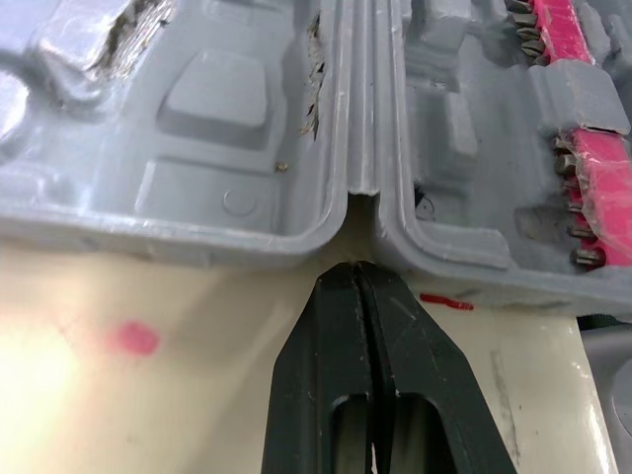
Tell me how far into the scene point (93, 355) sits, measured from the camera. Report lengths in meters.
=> 0.082
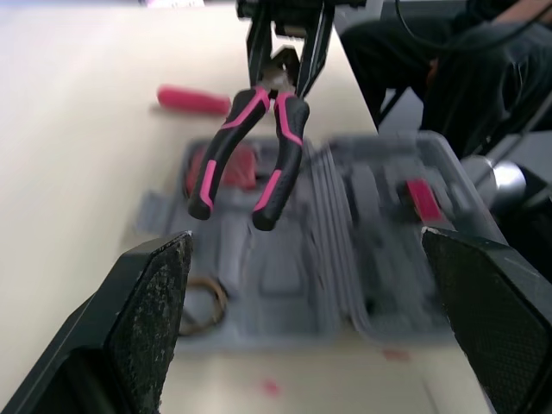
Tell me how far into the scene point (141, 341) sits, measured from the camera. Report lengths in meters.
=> 0.065
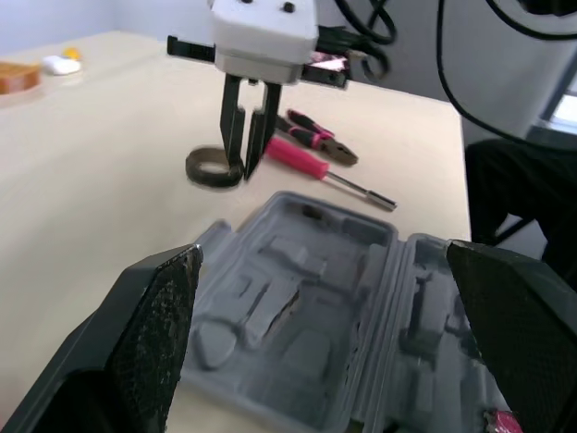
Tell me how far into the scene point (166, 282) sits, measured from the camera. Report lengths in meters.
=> 0.077
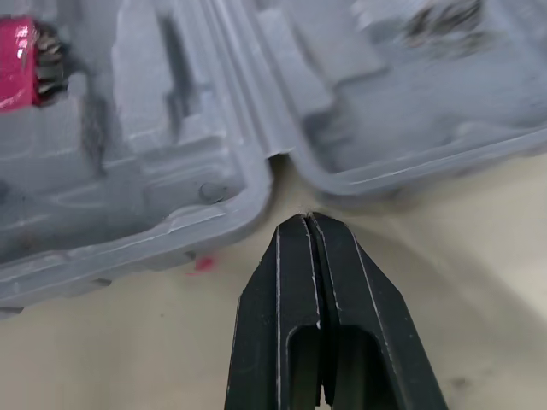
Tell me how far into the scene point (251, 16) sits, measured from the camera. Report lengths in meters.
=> 0.132
